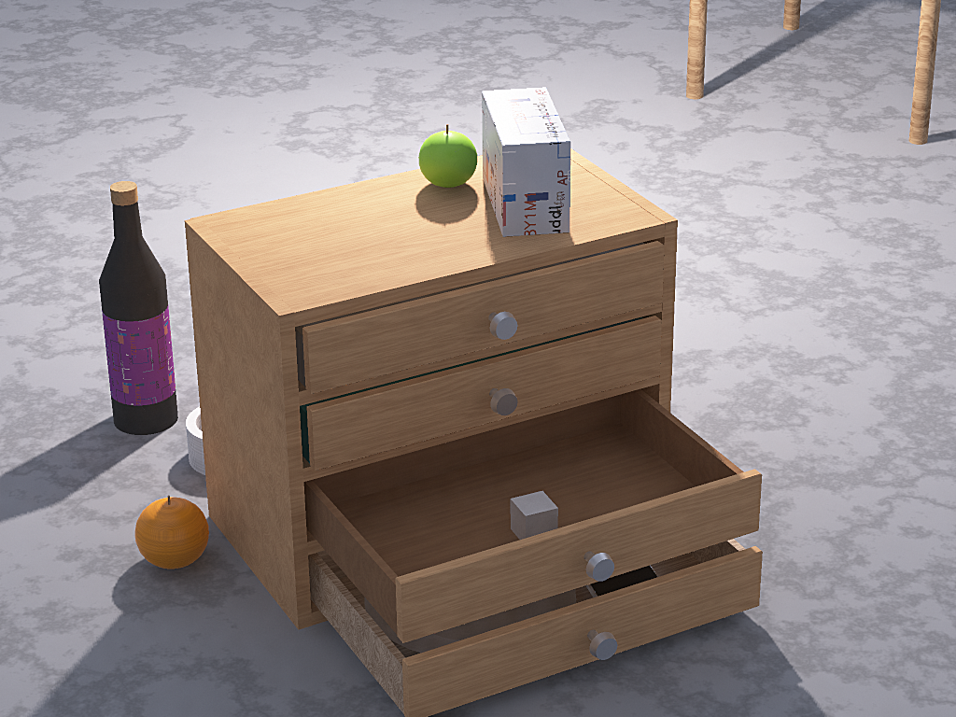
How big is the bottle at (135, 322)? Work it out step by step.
Physical size ≈ 30.7 cm
Endpoints: (123, 181), (146, 434)
Size in the image = sqrt((146 - 123)^2 + (434 - 181)^2) = 254 px
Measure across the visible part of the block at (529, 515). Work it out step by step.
Physical size ≈ 4.9 cm
Endpoints: (510, 520), (558, 508)
Size in the image = sqrt((558 - 510)^2 + (520 - 508)^2) = 49 px
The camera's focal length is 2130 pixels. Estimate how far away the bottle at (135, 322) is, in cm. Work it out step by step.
Distance from the camera = focal length * physical size / size in the image = 2130 * 30.7 / 254 = 257.4 cm
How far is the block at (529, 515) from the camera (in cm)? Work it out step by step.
Distance from the camera = focal length * physical size / size in the image = 2130 * 4.9 / 49 = 213.0 cm
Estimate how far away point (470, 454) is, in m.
2.219
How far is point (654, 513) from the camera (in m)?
2.035
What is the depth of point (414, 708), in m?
1.980
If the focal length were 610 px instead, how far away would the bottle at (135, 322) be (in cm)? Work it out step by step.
Distance from the camera = focal length * physical size / size in the image = 610 * 30.7 / 254 = 73.7 cm
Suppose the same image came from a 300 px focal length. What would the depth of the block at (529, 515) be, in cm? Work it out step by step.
Distance from the camera = focal length * physical size / size in the image = 300 * 4.9 / 49 = 30.0 cm
